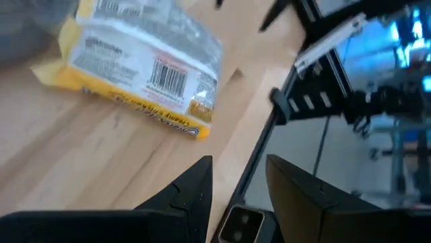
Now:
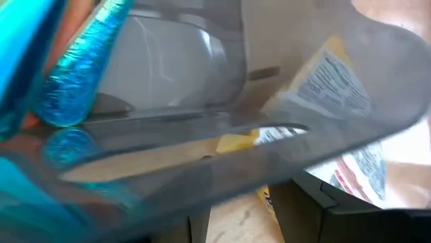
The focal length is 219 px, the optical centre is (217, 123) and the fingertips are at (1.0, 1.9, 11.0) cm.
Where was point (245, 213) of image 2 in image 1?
[115, 118]
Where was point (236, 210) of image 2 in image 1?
[105, 119]
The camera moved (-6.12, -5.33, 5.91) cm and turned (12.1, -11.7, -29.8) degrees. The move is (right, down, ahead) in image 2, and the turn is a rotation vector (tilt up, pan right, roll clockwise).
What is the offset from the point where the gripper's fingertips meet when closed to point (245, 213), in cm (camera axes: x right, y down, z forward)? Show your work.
Match in image 1: (115, 118)
Lens distortion: small
Without the rotation = (115, 118) rotated by (-12.1, 11.7, 29.8) degrees = (167, 126)
Shift in y = 126 - 213 = -87 px
Pixels from centre = 126 - 123 = 3 px
Depth = (focal length * move down - pixels from centre * move ahead) / shift = (219 * (-5.33) - 3 * 5.91) / (-87) = (-1167.27 - 17.73) / (-87) = -1185 / (-87) = 13.6 cm
Right of the camera = (x - centre x) * depth / focal length = (245 - 217) * 13.6 / 219 = 1.7 cm
Down from the camera = (y - centre y) * depth / focal length = (213 - 123) * 13.6 / 219 = 5.6 cm
From the fingertips = (right, down, depth) - fingertips = (1.7, 5.6, 13.6) - (1.0, 1.9, 11.0) = (0.7, 3.7, 2.6) cm
Between the fingers? no
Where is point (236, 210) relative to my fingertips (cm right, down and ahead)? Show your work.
Match in image 1: (105, 119)
Lens distortion: small
Without the rotation = (105, 119) rotated by (-12.1, 11.7, 29.8) degrees = (159, 122)
Shift in y = 122 - 210 = -88 px
Pixels from centre = 122 - 123 = -1 px
Depth = (focal length * move down - pixels from centre * move ahead) / shift = (219 * (-5.33) - (-1) * 5.91) / (-88) = (-1167.27 - (-5.91)) / (-88) = -1161.36 / (-88) = 13.2 cm
Right of the camera = (x - centre x) * depth / focal length = (236 - 217) * 13.2 / 219 = 1.1 cm
Down from the camera = (y - centre y) * depth / focal length = (210 - 123) * 13.2 / 219 = 5.2 cm
From the fingertips = (right, down, depth) - fingertips = (1.1, 5.2, 13.2) - (1.0, 1.9, 11.0) = (0.1, 3.3, 2.2) cm
Between the fingers? no
